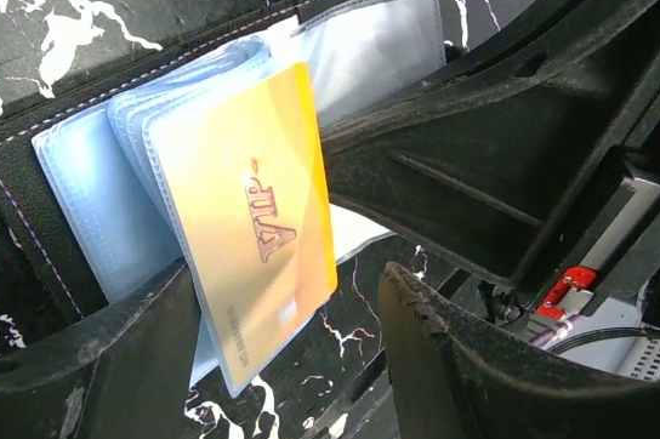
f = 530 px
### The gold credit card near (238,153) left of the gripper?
yep

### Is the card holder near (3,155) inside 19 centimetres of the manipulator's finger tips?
yep

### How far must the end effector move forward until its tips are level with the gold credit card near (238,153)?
0.6 inches more.

